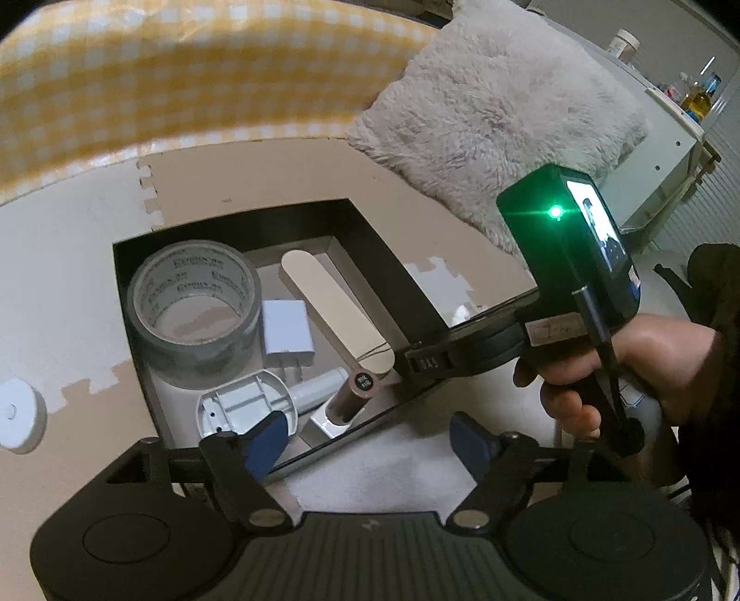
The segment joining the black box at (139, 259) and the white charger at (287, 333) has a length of 0.12 m.
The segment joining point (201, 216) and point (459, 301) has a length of 0.29 m.
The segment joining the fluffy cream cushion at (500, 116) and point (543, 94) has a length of 0.07 m.
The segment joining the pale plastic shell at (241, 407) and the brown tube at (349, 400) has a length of 0.08 m.
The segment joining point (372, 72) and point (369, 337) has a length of 0.40 m.
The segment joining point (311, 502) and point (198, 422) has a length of 0.09 m.
